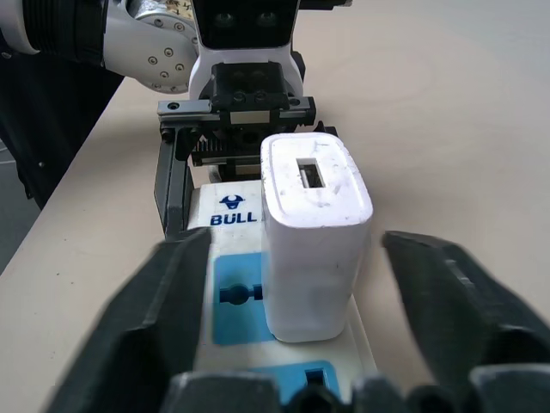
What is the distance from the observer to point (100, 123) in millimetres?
289

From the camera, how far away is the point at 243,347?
11.2 cm

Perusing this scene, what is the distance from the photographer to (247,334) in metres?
0.115

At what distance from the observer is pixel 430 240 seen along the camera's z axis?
9.0cm

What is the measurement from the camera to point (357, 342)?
11.3cm

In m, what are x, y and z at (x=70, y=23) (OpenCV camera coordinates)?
(-0.120, -0.109, 0.202)

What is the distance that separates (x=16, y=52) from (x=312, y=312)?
243 mm

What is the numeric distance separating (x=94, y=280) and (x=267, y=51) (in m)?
0.141

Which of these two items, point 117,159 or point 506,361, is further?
point 117,159

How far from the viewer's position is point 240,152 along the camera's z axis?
18.7 cm

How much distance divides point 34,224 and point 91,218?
0.034 metres

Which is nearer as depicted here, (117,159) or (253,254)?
(253,254)

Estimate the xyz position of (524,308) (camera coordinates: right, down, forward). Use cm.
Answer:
(4.9, 2.0, 6.5)

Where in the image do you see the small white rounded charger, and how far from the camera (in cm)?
(314, 233), 8.9 cm

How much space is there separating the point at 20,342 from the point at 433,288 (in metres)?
0.160

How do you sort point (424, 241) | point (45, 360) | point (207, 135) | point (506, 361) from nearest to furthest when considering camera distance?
point (506, 361) < point (424, 241) < point (45, 360) < point (207, 135)

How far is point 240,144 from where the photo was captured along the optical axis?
184 millimetres

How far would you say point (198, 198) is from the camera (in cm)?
15.8
